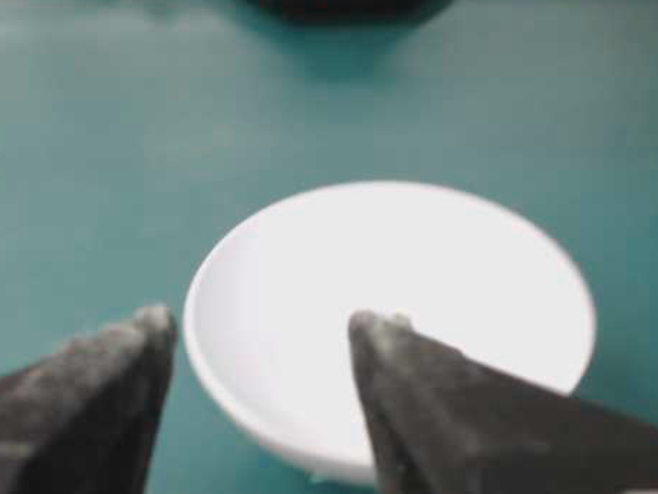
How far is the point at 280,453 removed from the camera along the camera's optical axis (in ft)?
1.04

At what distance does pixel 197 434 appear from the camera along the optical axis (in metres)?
0.39

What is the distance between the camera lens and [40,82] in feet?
2.08

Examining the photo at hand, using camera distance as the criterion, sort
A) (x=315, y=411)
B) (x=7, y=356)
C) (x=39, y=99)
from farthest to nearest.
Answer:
1. (x=39, y=99)
2. (x=7, y=356)
3. (x=315, y=411)

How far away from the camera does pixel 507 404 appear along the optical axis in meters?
0.10

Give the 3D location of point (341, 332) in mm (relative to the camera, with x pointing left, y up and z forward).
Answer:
(-5, -37, 407)

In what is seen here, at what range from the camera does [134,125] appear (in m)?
0.59

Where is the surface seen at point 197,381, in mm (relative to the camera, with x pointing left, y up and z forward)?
(59, -60, 415)

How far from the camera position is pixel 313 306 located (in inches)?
16.06

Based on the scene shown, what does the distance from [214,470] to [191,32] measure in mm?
397

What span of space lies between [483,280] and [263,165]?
18.6 cm

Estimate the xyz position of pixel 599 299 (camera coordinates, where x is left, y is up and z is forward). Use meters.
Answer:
(-0.129, -0.025, 0.453)

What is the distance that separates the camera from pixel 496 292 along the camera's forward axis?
1.314 ft

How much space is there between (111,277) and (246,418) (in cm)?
18.9

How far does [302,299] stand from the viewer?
406 mm

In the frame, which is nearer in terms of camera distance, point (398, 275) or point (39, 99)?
point (398, 275)

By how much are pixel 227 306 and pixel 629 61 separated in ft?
1.25

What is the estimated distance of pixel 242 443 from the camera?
387mm

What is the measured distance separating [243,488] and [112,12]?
46.2 centimetres

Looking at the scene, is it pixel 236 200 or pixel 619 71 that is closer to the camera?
pixel 236 200

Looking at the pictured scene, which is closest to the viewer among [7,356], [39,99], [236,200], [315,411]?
[315,411]
